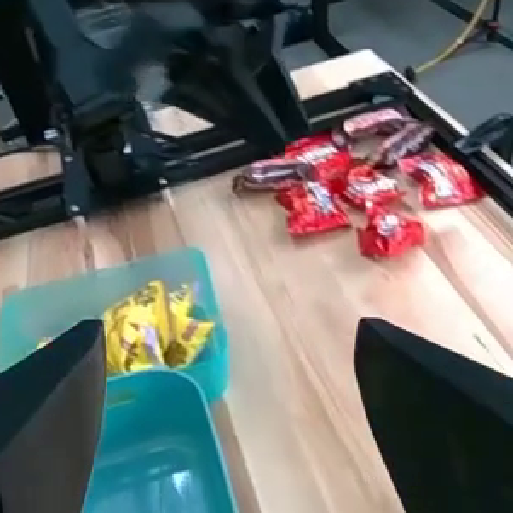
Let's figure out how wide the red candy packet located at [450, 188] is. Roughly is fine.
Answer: 2in
